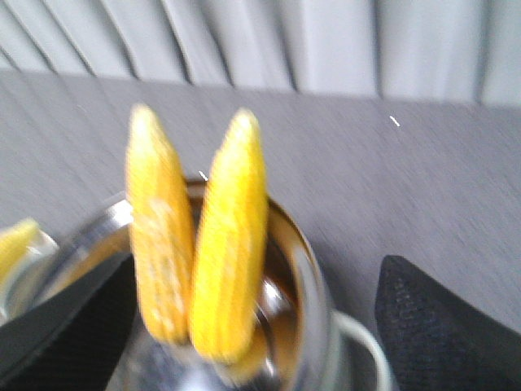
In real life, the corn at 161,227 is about 18 centimeters long.
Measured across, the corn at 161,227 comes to 5 centimeters.
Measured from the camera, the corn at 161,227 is 31 centimeters away.
